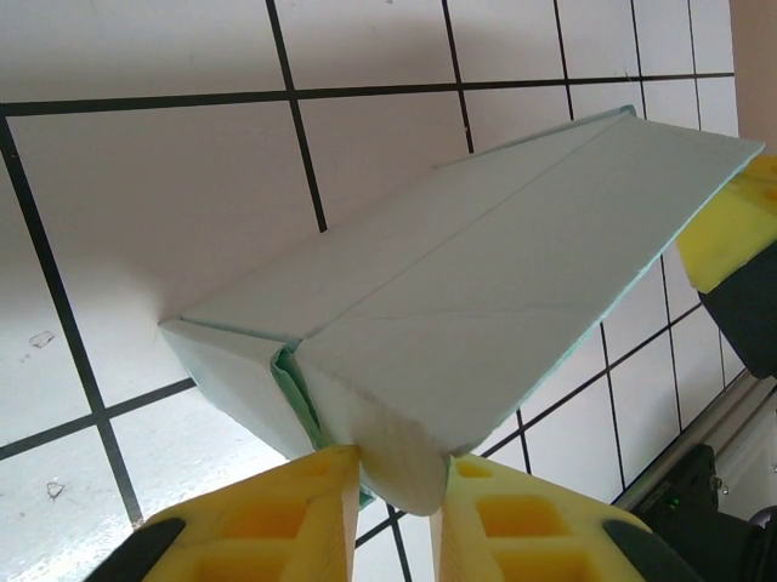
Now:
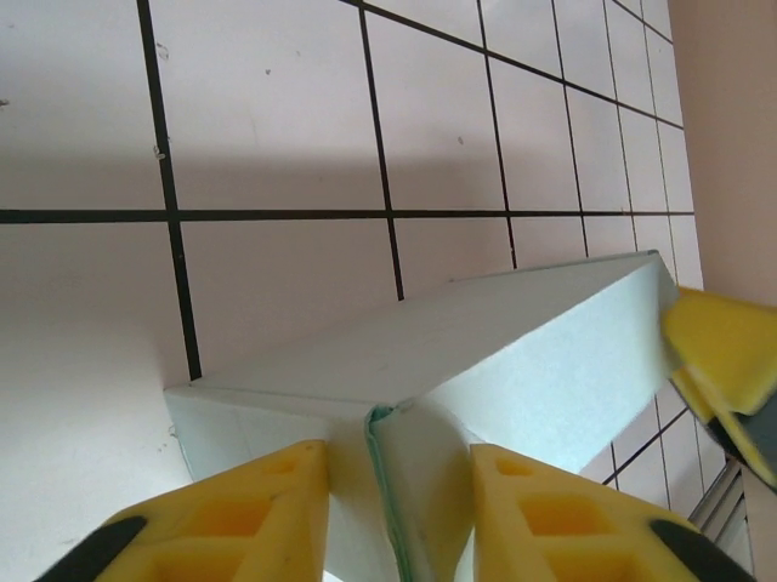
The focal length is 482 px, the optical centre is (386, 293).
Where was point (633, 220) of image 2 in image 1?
[642, 85]
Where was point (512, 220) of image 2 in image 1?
[466, 93]
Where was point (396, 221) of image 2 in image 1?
[301, 103]
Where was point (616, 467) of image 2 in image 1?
[608, 361]
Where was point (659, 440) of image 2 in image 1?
[668, 333]
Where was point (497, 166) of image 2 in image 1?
[442, 29]
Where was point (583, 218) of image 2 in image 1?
[569, 87]
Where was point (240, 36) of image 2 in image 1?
out of view
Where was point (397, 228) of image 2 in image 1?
[302, 112]
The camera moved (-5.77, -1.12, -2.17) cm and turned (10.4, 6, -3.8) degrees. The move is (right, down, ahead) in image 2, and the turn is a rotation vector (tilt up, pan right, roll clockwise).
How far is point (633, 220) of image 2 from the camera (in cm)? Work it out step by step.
Same point in image 1: (642, 85)
Lens distortion: small
Without the rotation = (642, 85) rotated by (-10.4, -6, 3.8) degrees = (578, 203)
Shift in x = 578 - 633 = -55 px
Pixels from centre = 578 - 386 = 192 px
Depth = (focal length * move right - pixels from centre * move ahead) / shift = (482 * (-5.77) - 192 * (-2.17)) / (-55) = (-2781.14 - (-416.64)) / (-55) = -2364.5 / (-55) = 43.0 cm
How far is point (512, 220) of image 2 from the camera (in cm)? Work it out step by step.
Same point in image 1: (466, 93)
Lens distortion: small
Without the rotation = (466, 93) rotated by (-10.4, -6, 3.8) degrees = (421, 195)
Shift in x = 421 - 512 = -91 px
Pixels from centre = 421 - 386 = 35 px
Depth = (focal length * move right - pixels from centre * move ahead) / shift = (482 * (-5.77) - 35 * (-2.17)) / (-91) = (-2781.14 - (-75.95)) / (-91) = -2705.19 / (-91) = 29.7 cm
